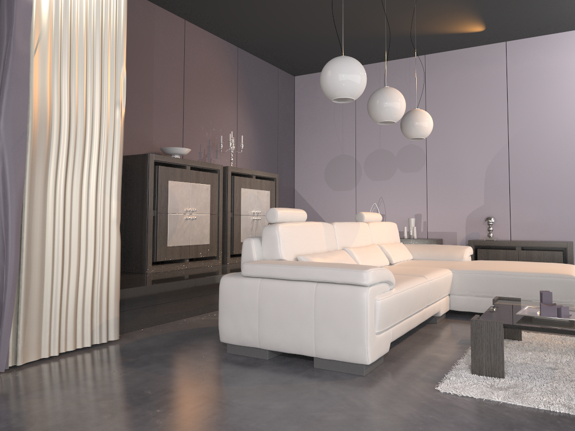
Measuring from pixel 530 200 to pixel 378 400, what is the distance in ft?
15.1

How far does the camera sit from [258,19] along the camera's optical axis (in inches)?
217

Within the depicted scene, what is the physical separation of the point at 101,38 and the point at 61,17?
281 millimetres

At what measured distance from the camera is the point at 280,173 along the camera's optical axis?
284 inches

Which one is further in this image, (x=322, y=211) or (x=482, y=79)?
(x=322, y=211)

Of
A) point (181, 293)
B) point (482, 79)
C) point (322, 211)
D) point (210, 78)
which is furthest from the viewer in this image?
point (322, 211)

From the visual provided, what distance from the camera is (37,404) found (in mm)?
2070

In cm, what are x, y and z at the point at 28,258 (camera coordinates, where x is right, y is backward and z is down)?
(-138, -265, 36)

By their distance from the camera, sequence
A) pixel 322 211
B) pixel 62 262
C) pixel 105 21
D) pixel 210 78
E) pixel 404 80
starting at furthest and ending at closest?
pixel 322 211 → pixel 404 80 → pixel 210 78 → pixel 105 21 → pixel 62 262

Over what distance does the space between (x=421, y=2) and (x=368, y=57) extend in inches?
67.7

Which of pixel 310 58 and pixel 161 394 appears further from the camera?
pixel 310 58

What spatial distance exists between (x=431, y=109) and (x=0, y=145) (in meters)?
5.37

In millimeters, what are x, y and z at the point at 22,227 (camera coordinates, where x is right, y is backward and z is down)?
(-1401, -2625, 193)

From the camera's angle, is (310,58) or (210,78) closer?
(210,78)

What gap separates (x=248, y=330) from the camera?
2784 mm

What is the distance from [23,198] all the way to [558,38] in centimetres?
591

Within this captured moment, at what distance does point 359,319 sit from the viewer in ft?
8.06

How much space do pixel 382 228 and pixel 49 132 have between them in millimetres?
2970

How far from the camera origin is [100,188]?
10.1 feet

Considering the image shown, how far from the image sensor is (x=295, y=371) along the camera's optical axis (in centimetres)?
254

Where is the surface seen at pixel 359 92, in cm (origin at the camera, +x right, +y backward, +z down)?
(46, -320, -63)

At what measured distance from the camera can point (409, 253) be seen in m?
4.71

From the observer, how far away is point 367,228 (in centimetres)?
431
